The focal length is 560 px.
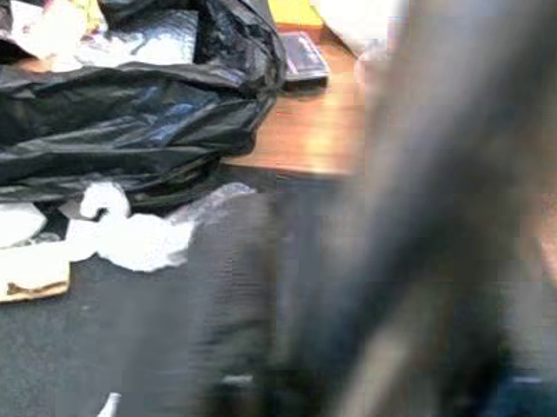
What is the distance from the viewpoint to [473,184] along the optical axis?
0.062 m

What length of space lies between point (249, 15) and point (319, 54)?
333 millimetres

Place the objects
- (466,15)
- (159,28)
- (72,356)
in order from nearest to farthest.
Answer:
(466,15) → (72,356) → (159,28)

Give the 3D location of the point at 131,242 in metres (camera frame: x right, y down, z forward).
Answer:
(-0.173, 0.039, 0.670)

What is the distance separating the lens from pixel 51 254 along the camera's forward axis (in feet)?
2.191

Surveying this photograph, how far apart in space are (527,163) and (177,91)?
0.624 m

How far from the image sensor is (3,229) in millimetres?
668

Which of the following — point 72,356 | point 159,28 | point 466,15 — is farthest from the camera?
point 159,28

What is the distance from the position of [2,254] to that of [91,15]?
34.4 centimetres

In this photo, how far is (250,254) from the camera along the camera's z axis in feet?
0.255

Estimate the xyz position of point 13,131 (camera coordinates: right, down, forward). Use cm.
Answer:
(-30.9, -8.9, 65.0)

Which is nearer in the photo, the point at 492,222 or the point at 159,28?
the point at 492,222

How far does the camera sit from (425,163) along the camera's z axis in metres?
0.061

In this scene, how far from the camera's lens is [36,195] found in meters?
0.659

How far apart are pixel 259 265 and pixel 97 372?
0.577m

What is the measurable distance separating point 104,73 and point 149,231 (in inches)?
7.55

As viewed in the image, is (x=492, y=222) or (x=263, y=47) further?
(x=263, y=47)

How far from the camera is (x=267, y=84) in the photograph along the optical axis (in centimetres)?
66.0

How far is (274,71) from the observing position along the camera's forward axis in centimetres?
66.6

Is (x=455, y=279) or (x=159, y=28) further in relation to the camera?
(x=159, y=28)

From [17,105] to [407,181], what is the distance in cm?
65.9

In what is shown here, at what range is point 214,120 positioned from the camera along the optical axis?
2.165 feet

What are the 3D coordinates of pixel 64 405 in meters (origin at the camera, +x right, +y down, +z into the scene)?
(-0.213, 0.195, 0.574)
